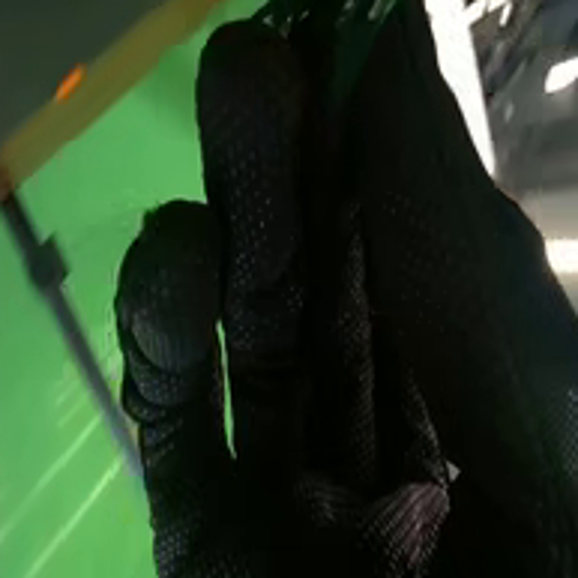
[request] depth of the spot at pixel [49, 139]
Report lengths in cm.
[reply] 34 cm
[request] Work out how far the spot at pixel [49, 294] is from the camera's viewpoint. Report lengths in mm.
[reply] 392 mm
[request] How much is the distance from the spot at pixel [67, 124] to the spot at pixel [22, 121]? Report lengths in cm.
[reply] 8 cm
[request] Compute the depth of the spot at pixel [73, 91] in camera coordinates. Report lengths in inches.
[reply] 12 in
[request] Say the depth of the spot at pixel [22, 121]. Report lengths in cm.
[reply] 27 cm
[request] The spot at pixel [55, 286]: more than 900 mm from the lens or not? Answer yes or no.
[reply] no
